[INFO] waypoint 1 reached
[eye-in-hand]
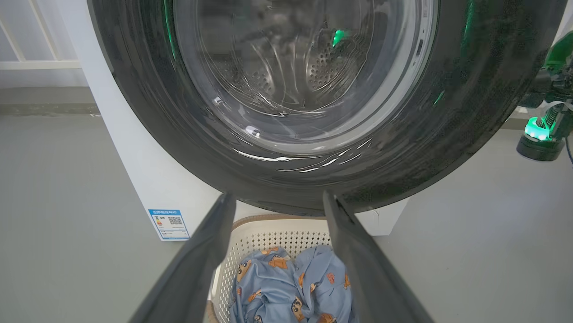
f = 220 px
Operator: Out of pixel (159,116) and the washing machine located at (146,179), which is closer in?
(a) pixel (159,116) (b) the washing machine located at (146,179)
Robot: a
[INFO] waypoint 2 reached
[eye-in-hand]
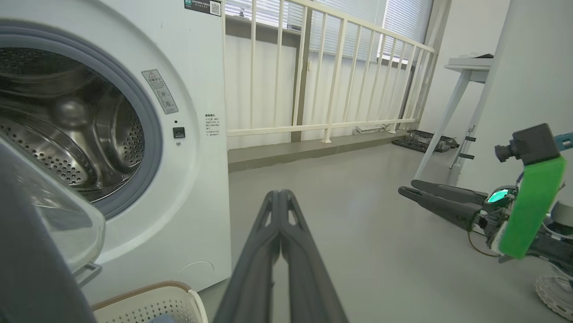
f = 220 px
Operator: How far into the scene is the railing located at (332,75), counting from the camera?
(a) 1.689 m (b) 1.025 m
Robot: a
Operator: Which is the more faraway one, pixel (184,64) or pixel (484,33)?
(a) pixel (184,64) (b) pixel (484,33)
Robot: b
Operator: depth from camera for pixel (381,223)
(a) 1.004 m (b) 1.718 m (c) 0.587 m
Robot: a
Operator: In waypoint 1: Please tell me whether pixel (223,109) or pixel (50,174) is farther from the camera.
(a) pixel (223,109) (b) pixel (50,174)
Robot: b
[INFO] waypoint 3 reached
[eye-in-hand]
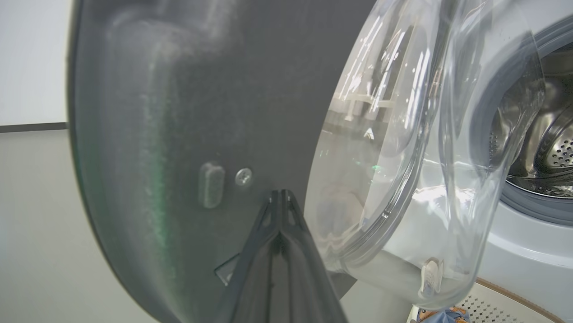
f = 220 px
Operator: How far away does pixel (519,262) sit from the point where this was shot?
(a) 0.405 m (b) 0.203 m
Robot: a
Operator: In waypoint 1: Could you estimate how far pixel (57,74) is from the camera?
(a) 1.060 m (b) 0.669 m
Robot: a
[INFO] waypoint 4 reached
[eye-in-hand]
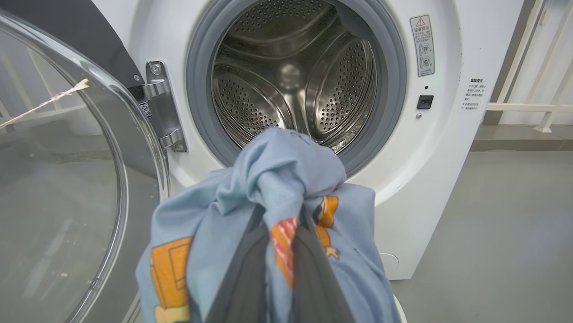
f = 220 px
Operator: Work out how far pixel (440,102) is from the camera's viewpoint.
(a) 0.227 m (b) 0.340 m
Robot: b
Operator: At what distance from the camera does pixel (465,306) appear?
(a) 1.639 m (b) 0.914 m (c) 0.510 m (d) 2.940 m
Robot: c
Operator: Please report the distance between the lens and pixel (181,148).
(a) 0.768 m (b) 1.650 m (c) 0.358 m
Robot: c
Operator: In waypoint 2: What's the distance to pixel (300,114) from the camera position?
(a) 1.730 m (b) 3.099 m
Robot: a
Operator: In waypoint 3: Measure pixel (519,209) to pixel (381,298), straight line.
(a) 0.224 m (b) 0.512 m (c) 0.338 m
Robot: c
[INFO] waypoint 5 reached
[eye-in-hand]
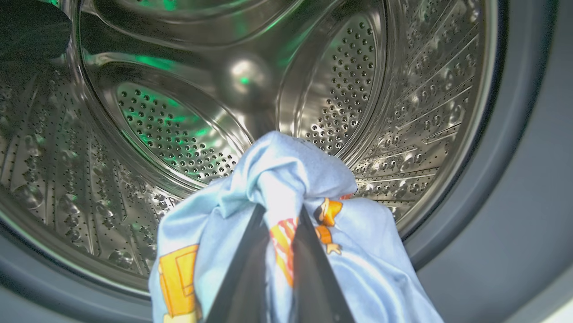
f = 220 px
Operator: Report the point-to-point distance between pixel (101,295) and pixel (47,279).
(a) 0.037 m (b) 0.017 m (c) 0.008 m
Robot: a
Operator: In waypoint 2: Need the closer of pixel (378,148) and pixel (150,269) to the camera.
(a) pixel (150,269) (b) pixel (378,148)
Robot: a
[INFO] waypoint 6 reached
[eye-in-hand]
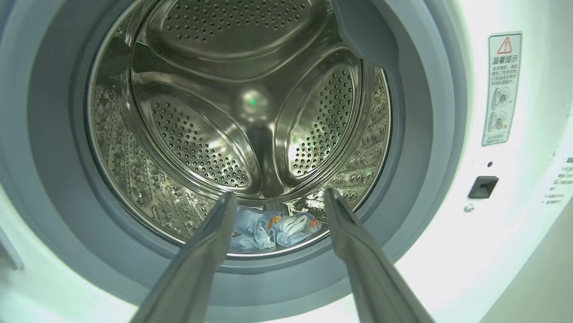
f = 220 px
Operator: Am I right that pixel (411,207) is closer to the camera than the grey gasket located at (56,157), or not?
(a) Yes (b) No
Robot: b
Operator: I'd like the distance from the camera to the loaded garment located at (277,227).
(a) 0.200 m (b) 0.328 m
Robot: b
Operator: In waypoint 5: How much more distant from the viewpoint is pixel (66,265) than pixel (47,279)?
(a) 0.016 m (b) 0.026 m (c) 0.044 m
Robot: b
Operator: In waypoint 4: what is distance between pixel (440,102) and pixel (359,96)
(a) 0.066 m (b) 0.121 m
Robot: b
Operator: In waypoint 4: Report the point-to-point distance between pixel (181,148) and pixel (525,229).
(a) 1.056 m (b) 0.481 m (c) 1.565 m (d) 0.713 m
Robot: a
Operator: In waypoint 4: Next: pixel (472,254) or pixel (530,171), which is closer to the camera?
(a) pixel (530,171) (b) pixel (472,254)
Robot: b
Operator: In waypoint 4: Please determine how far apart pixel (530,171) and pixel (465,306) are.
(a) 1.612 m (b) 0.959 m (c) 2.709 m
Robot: b
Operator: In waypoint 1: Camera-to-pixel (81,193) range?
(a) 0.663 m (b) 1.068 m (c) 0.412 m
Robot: a
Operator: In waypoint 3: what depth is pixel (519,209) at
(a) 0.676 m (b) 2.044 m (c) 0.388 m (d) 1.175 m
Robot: c
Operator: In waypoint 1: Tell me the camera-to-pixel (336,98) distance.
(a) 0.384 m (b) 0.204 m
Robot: a
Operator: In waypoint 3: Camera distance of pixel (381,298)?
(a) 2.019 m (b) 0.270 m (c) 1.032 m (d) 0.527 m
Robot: d
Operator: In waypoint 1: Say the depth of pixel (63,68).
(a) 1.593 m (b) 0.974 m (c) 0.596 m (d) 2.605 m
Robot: b
